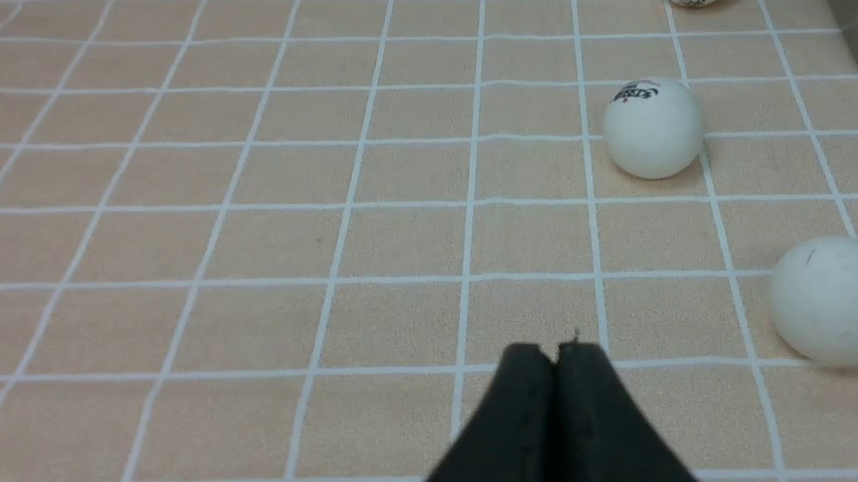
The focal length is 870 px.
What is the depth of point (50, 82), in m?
0.401
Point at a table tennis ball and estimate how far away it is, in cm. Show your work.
Pixel: (836, 293)
Endpoints: (820, 238), (852, 364)
Size in pixels = sqrt((852 - 820)**2 + (364 - 238)**2) = 130 px
Actual size ~ 4.0 cm
Distance from the camera = focal length * actual size / size in pixels = 870 * 4.0 / 130 = 26.8 cm
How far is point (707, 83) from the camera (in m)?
0.397
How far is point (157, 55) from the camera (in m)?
0.416
